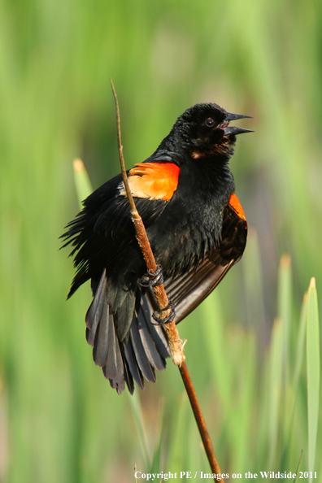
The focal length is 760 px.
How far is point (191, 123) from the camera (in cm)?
65.5
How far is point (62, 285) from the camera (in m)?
0.689
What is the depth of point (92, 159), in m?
0.851
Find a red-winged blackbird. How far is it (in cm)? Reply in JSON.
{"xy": [172, 233], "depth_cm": 59.0}
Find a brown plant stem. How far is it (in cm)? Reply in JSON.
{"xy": [165, 302], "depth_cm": 50.4}
